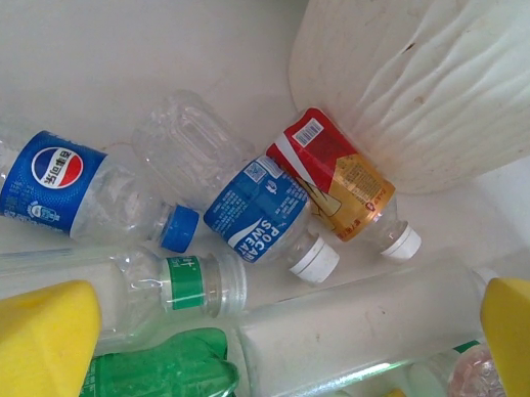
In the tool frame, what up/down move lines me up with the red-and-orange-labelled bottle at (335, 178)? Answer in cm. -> 6.9 centimeters down
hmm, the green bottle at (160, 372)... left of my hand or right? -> Left
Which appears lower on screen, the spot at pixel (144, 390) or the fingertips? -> The spot at pixel (144, 390)
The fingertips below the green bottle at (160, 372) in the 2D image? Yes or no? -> No
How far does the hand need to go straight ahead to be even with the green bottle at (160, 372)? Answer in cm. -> Approximately 6.9 centimeters
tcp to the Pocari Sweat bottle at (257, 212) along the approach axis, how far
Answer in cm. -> Approximately 14.2 centimeters
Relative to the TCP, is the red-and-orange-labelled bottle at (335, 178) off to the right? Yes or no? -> Yes
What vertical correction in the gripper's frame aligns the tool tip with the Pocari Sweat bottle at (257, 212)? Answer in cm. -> 7.2 centimeters down
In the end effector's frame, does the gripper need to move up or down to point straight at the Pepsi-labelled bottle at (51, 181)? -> Down
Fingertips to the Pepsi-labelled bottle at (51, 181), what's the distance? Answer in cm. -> Approximately 19.2 centimeters
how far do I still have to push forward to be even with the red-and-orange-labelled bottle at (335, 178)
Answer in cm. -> Approximately 17.9 centimeters
